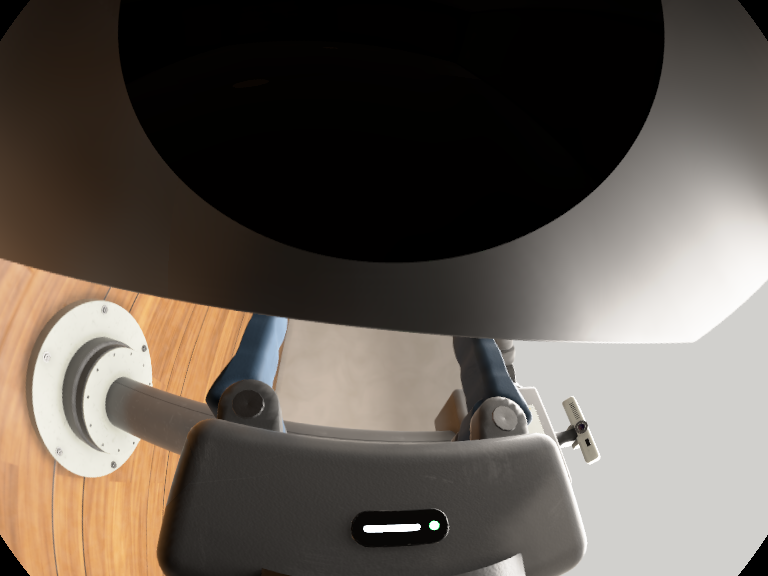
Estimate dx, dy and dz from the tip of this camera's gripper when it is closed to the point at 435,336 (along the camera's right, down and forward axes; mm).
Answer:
(724, 699, 3575)

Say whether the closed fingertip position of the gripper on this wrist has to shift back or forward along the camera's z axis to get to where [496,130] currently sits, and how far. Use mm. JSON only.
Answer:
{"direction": "back", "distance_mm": 90}

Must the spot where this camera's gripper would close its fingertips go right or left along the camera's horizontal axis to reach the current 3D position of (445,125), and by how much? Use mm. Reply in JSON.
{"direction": "right", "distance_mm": 26}

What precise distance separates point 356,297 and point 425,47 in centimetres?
39.3

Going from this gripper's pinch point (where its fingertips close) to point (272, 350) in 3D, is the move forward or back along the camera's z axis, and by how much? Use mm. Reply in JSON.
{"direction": "back", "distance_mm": 83}

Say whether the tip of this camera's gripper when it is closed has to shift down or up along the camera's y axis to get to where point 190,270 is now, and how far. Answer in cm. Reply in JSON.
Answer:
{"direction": "down", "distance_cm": 2.1}

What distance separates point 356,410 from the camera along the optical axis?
297.8 centimetres

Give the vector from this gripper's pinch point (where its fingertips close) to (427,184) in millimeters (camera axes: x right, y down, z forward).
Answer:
(15, 3, -126)

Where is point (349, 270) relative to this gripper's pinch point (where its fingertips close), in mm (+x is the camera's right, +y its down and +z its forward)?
(4, 21, -155)

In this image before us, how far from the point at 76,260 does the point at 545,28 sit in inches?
8.93

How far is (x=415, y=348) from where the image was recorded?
3590mm

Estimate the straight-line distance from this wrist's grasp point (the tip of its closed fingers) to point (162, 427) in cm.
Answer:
64.2

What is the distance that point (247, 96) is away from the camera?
2.83 inches

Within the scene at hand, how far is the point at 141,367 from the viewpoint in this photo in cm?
56.7

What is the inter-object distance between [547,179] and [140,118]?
14.4 cm

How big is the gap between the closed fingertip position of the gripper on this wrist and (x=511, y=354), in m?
0.686

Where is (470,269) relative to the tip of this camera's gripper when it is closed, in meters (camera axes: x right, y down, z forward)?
(0.013, 0.021, -0.155)

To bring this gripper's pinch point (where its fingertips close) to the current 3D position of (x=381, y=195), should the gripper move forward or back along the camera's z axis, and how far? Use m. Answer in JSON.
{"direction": "back", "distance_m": 0.131}

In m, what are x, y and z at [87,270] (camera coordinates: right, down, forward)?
(-0.039, -0.002, 0.021)

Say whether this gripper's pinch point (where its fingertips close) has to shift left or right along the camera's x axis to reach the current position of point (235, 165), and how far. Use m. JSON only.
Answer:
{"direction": "left", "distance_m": 0.023}
